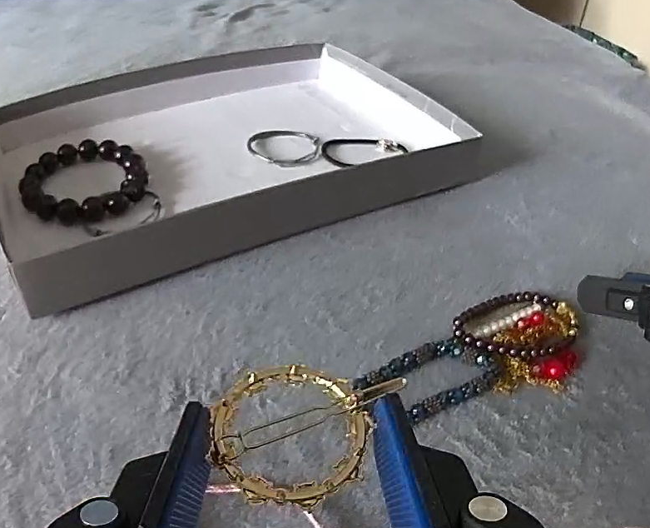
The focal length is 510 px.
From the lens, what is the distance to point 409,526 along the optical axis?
7.9 cm

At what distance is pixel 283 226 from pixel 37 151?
0.195 meters

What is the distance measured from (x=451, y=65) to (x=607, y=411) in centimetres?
45.3

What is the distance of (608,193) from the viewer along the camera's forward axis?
0.371 meters

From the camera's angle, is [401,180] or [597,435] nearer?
[597,435]

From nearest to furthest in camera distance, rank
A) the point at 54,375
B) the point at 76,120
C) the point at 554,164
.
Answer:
the point at 54,375 < the point at 76,120 < the point at 554,164

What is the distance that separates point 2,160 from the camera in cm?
29.9

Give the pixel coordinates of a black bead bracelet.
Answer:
(84, 180)

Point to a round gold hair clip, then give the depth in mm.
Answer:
[290, 434], 189 mm

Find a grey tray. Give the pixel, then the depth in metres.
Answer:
[246,238], 0.254 metres

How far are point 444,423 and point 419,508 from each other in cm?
12.8

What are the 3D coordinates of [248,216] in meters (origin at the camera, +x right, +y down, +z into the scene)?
(-0.037, -0.023, 0.244)

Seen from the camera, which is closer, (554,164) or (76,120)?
(76,120)

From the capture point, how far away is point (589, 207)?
349mm

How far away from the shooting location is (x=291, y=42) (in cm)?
53.3

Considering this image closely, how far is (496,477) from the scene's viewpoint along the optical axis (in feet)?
0.596

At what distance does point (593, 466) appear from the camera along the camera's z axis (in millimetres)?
187

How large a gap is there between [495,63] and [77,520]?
2.108ft

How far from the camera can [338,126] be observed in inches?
14.86

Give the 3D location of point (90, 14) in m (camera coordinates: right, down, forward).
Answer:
(-0.309, -0.340, 0.579)
